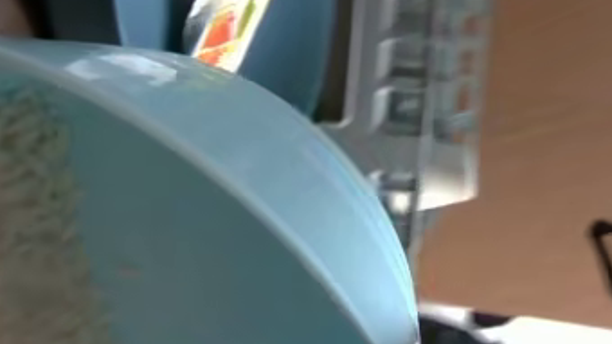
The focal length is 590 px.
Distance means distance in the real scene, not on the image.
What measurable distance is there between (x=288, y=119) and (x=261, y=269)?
3.6cm

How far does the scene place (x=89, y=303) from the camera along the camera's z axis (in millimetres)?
136

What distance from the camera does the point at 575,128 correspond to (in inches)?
36.71

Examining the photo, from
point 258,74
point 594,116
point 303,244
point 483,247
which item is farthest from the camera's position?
point 483,247

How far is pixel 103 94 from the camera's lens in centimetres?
7.2

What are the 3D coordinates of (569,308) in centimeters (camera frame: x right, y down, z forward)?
(46.7, 24.5, 97.5)

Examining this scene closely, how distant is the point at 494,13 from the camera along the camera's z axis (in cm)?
96.0

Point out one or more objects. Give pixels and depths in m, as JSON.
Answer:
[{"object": "bowl", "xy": [191, 265], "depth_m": 0.126}]

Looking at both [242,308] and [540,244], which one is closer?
[242,308]

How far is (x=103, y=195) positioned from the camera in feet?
0.41

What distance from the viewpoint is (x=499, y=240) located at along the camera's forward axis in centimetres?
100.4

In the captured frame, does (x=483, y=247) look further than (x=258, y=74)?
Yes

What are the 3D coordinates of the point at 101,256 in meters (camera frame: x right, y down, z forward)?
(-0.042, 0.018, 0.132)

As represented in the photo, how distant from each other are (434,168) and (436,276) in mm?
523

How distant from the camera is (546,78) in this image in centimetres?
94.0

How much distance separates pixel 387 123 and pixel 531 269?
64.3 cm

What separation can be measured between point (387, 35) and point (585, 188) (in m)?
0.64

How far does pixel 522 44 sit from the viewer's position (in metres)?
0.95
